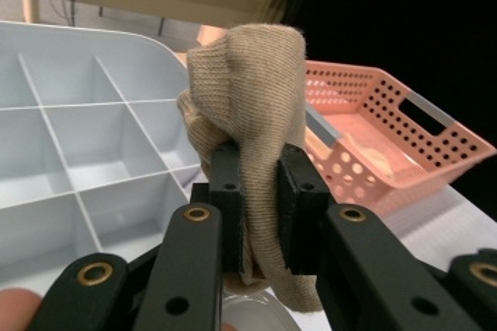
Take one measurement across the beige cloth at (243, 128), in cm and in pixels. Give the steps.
Real size ≈ 9.1 cm
Edges: (237, 26), (254, 291)
Size in pixels = √((254 − 237)² + (291 − 26)²) = 266 px
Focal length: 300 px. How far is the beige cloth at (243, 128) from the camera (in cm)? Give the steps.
Depth = focal length × real size / size in pixels = 300 × 9.1 / 266 = 10.3 cm
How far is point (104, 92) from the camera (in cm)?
27.9
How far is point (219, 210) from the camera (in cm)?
7.9
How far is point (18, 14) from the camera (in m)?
1.727
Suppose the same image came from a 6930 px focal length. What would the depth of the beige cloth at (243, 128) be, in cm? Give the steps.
Depth = focal length × real size / size in pixels = 6930 × 9.1 / 266 = 237.1 cm
